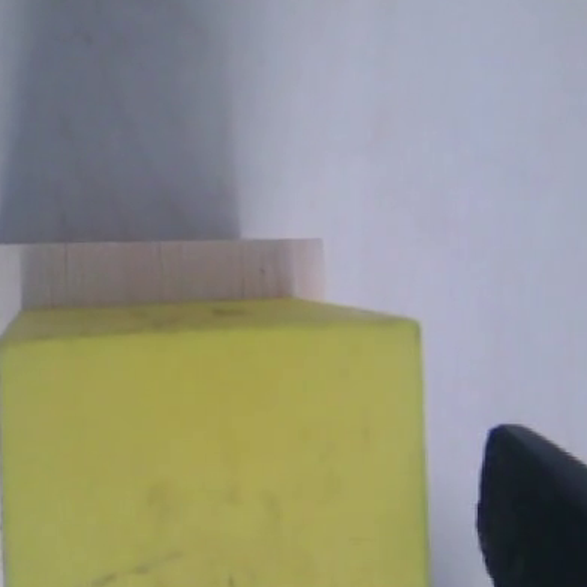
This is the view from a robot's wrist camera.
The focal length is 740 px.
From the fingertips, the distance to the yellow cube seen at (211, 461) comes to 2.2 cm.
